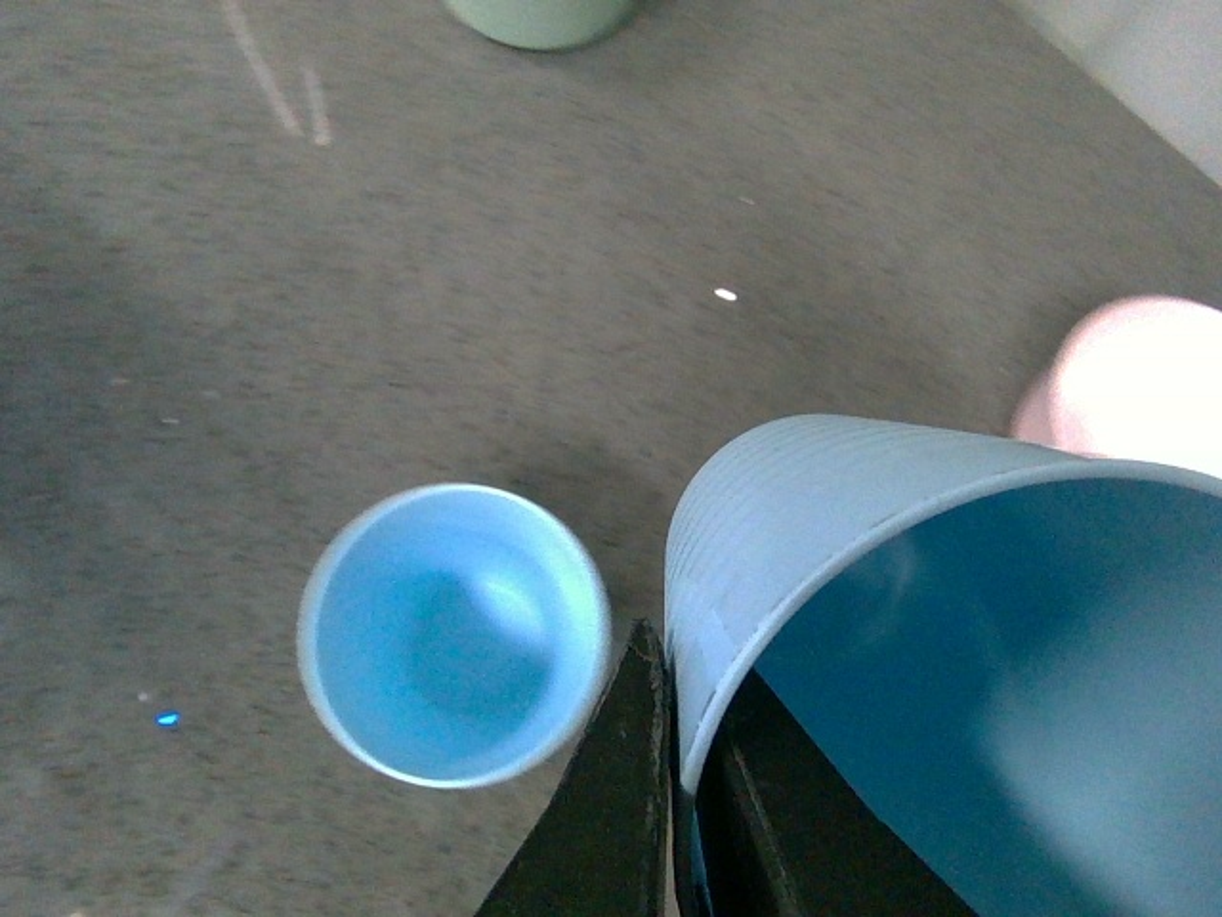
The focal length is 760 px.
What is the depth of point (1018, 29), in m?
0.42
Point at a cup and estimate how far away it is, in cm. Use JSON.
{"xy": [455, 629], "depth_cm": 26.8}
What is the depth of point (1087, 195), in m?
0.39
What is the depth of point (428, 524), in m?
0.22
